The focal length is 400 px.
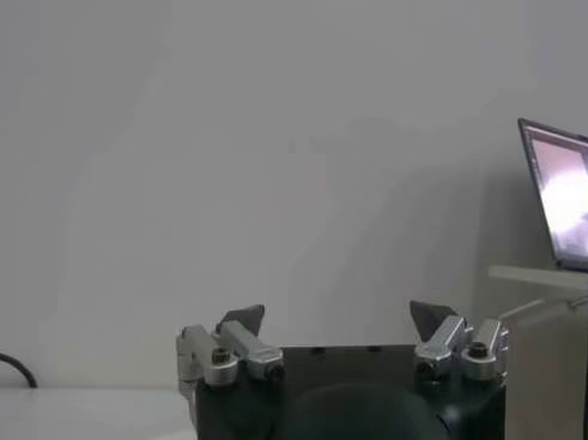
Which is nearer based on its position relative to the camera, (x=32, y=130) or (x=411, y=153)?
(x=32, y=130)

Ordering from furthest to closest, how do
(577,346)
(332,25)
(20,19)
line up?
1. (577,346)
2. (332,25)
3. (20,19)

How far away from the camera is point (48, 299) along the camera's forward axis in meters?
0.544

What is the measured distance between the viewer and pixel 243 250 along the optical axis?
0.589 metres

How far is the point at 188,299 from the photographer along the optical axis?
1.888 ft

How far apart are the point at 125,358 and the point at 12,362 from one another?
129 millimetres

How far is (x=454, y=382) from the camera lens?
140 mm

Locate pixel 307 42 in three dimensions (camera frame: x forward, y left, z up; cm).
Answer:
(60.9, -2.1, 27.2)

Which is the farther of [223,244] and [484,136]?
[484,136]

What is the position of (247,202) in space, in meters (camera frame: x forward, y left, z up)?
(0.592, 0.067, 0.025)

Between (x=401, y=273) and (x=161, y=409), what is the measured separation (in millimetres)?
393

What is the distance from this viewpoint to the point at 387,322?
62.7cm

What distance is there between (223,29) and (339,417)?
585 millimetres

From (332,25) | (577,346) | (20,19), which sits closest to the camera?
(20,19)

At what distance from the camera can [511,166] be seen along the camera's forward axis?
68.6 centimetres

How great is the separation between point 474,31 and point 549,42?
165mm

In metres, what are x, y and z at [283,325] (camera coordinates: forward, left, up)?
(0.597, 0.015, -0.159)

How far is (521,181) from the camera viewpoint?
2.263 feet

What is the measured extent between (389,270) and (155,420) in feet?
1.261

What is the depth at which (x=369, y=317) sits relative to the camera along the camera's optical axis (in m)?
0.622

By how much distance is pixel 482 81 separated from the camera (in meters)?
0.676

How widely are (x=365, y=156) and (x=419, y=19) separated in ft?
0.830
